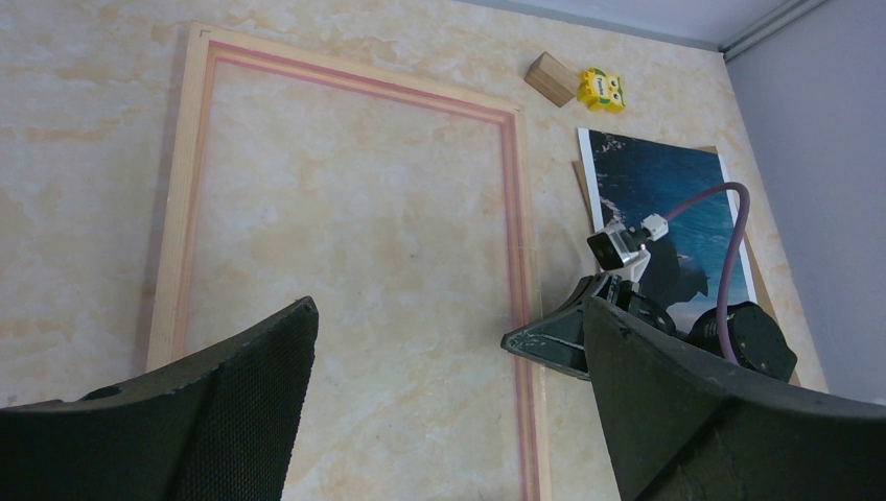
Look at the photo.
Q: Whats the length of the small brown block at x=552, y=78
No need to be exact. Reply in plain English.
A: I'd guess 6 centimetres.
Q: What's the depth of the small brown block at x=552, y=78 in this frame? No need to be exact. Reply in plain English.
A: Looks like 54 centimetres.
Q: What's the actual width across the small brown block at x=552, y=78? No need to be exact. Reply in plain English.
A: I'd say 4 centimetres.
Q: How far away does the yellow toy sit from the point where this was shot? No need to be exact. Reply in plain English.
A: 59 centimetres from the camera.
